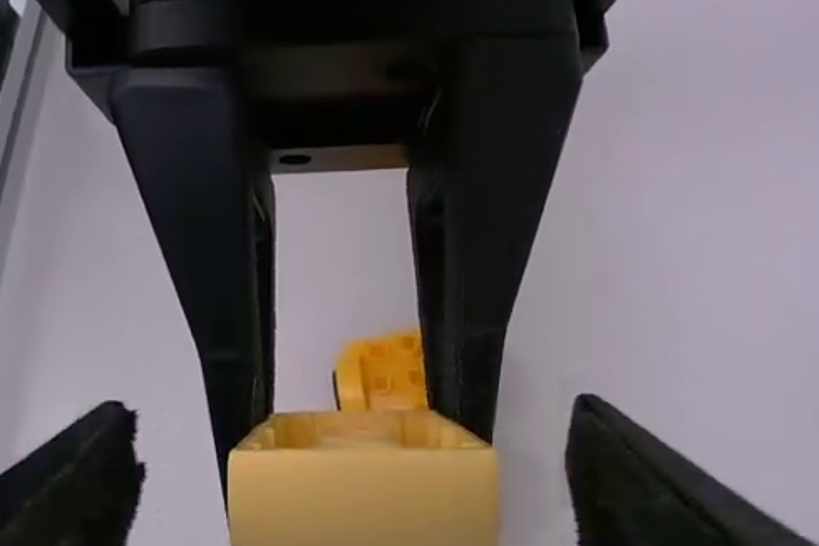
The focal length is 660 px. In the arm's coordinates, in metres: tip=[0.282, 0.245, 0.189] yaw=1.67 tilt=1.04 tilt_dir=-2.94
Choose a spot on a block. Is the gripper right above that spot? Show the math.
Block: at (362, 511)
Spot straight below the gripper: (351, 436)
Gap right in the picture: about 0.004 m
Gap up in the picture: about -0.011 m
Picture right, in the arm's axes = (cos(yaw), sin(yaw)) = (cos(1.67), sin(1.67)) = (-0.099, 0.995)
Picture up, in the arm's axes = (-sin(yaw), cos(yaw)) = (-0.995, -0.099)
Move = gap right * picture right + gap up * picture up = 0.004 * (-0.099, 0.995) + (-0.011) * (-0.995, -0.099) = (0.011, 0.005) m
New position = tip + move = (0.282, 0.245) + (0.011, 0.005) = (0.293, 0.250) m
Length of the move = sqrt(0.011^2 + 0.005^2) = 0.012 m
Lined up (within 0.02 m)? 0.012 < 0.02, so yes
